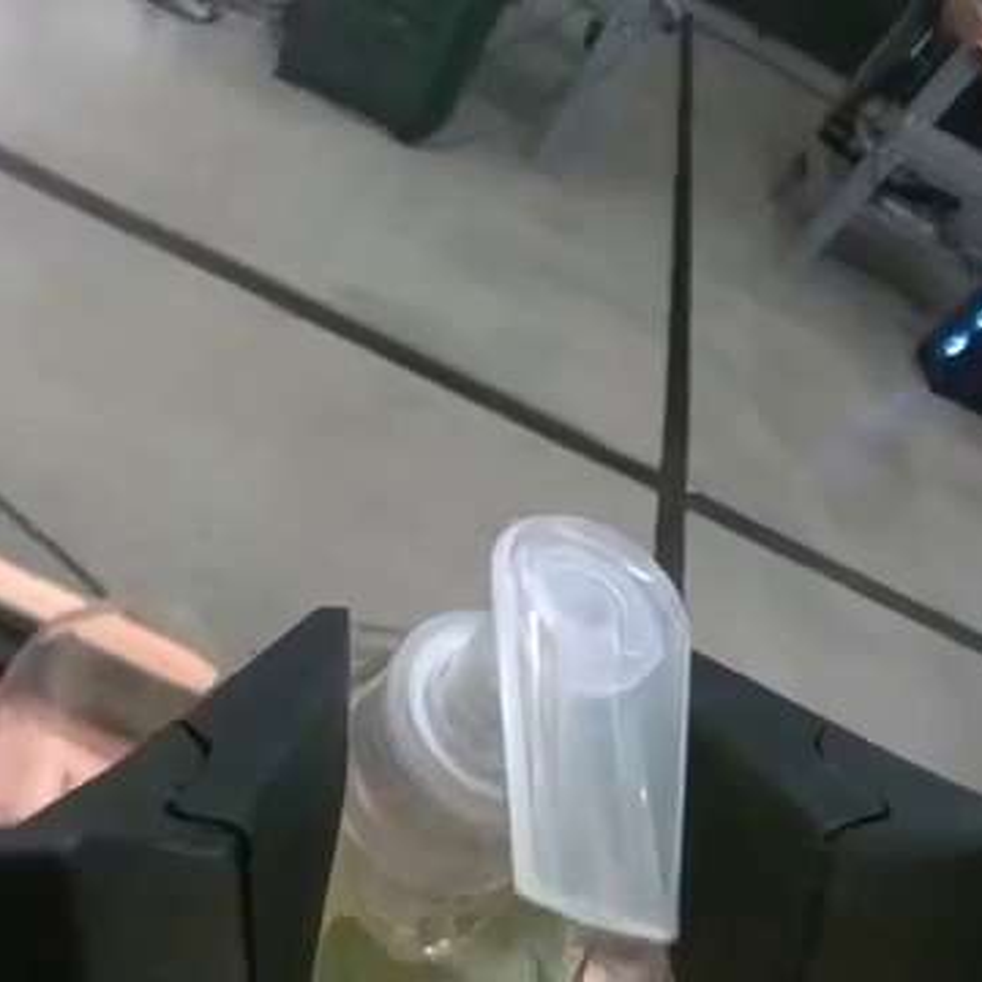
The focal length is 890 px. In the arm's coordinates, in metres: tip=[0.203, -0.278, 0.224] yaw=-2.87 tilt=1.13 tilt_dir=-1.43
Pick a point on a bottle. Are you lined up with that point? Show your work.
Bottle: at (445, 904)
Where the gripper would land if lowered vertically: (474, 642)
Gap right in the image ≈ -0.002 m
Gap up in the image ≈ -0.029 m
Image right, in the arm's axes = (cos(yaw), sin(yaw)) = (cos(-2.87), sin(-2.87)) = (-0.963, -0.268)
Image up, in the arm's axes = (-sin(yaw), cos(yaw)) = (0.268, -0.963)
Move = gap right × image right + gap up × image up = -0.002 × (-0.963, -0.268) + (-0.029) × (0.268, -0.963) = (-0.006, 0.028) m
Target = tip + move = (0.203, -0.278) + (-0.006, 0.028) = (0.197, -0.250) m
Distance to move = √((-0.006)² + 0.028²) = 0.029 m
Lined up (within 0.02 m)? 0.029 ≥ 0.02, so no
